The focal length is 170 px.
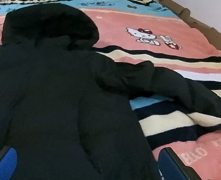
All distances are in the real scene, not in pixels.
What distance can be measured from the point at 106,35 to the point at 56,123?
540mm

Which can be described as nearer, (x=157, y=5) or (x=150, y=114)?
(x=150, y=114)

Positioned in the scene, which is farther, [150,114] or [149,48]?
[149,48]

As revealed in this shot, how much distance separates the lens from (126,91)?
39.1 cm

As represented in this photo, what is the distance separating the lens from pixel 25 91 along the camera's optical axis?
13.09 inches

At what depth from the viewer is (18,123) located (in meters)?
0.258

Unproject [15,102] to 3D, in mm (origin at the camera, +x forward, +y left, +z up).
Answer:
(301, 193, -24)

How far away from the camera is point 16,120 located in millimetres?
263

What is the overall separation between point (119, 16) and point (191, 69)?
1.934ft

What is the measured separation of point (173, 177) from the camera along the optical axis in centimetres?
8.6

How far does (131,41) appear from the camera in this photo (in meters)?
0.707

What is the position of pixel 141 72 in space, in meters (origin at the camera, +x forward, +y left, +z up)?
(0.381, -0.071, 0.041)

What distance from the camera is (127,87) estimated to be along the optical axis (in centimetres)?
38.5

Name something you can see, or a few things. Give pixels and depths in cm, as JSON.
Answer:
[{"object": "black hooded coat", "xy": [43, 104], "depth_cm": 31.2}, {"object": "pink cartoon-print bed", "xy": [205, 153], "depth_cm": 28.5}]

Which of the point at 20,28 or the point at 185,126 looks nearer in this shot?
the point at 185,126

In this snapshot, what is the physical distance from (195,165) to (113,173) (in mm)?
157

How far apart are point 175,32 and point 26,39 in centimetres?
78.6

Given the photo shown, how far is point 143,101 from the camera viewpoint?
392 millimetres
